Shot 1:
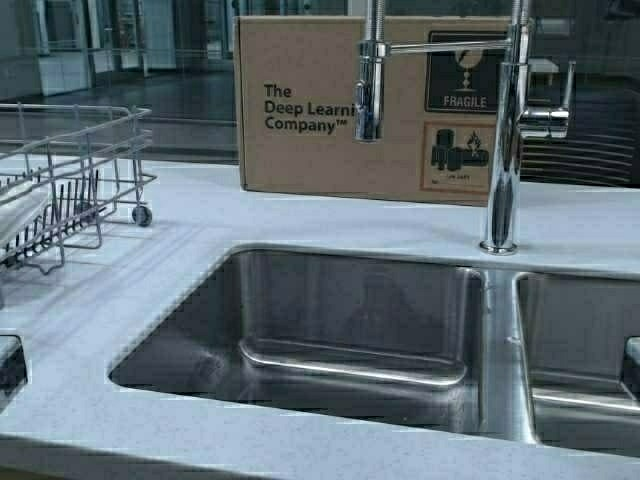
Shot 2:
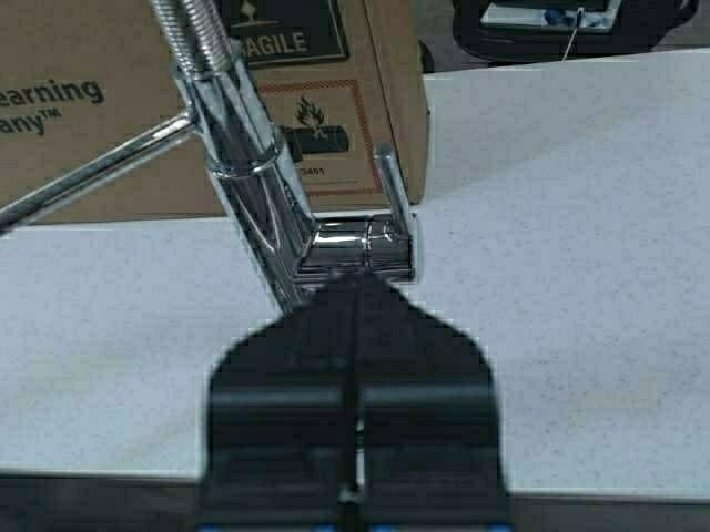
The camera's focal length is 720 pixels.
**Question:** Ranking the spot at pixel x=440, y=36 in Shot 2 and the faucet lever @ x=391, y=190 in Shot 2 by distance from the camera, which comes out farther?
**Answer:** Farther: the spot at pixel x=440, y=36 in Shot 2

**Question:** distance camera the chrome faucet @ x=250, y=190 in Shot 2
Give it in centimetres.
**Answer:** It's roughly 32.3 centimeters from the lens.

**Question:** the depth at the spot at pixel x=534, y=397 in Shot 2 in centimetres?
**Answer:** About 49.3 centimeters.

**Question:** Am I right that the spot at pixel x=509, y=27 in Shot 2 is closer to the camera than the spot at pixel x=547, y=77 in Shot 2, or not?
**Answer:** No

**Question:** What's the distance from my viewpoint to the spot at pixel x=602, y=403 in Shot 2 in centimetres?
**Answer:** The camera is 48.0 centimeters from the spot at pixel x=602, y=403 in Shot 2.

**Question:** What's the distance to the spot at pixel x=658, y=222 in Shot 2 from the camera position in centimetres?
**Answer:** Approximately 57.5 centimeters.

